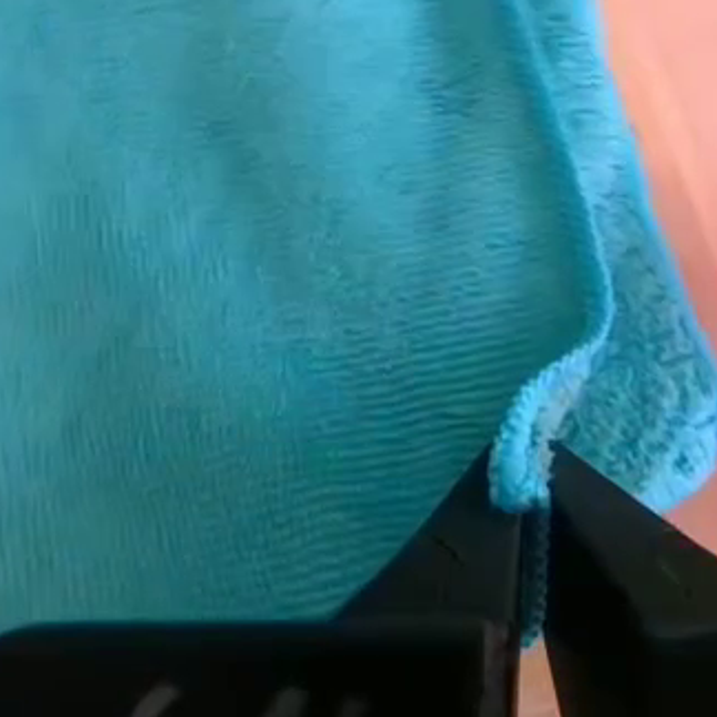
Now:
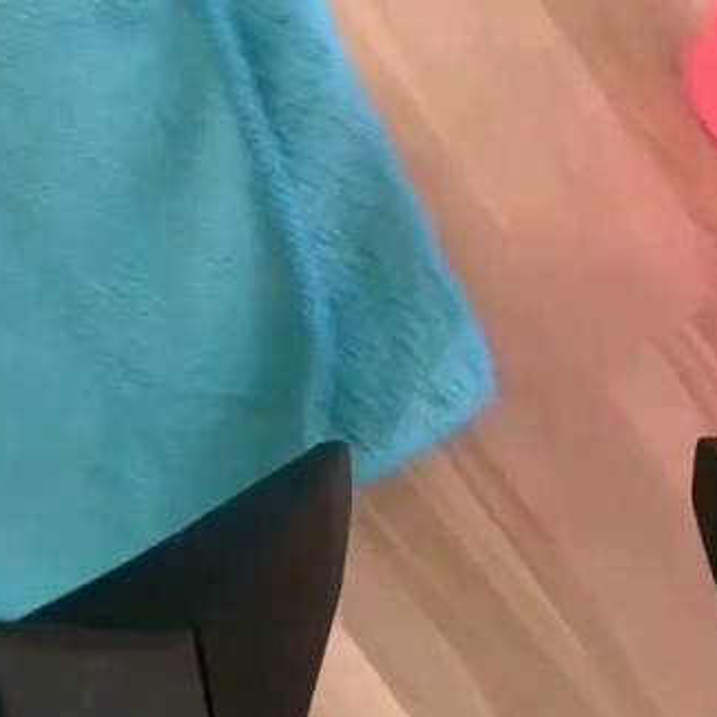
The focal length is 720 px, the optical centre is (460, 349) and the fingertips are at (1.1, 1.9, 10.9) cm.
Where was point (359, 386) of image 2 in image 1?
[601, 438]
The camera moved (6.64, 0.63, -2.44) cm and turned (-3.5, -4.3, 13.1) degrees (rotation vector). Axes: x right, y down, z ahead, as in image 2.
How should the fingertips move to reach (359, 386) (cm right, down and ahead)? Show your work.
Match in image 1: (601, 438)
Lens distortion: small
With the camera's turn undone = (601, 438) rotated by (3.5, 4.3, -13.1) degrees = (669, 354)
Disparity in x = 669 - 359 = 310 px
Pixels from centre = 669 - 460 = 209 px
Depth = (focal length * move right - pixels from centre * move ahead) / disparity = (720 * 6.64 - 209 * (-2.44)) / 310 = (4780.8 - (-509.96)) / 310 = 5290.76 / 310 = 17.1 cm
Right of the camera = (x - centre x) * depth / focal length = (359 - 460) * 17.1 / 720 = -2.4 cm
Down from the camera = (y - centre y) * depth / focal length = (386 - 349) * 17.1 / 720 = 0.9 cm
From the fingertips = (right, down, depth) - fingertips = (-2.4, 0.9, 17.1) - (1.1, 1.9, 10.9) = (-3.5, -1.0, 6.2) cm
Between the fingers? no
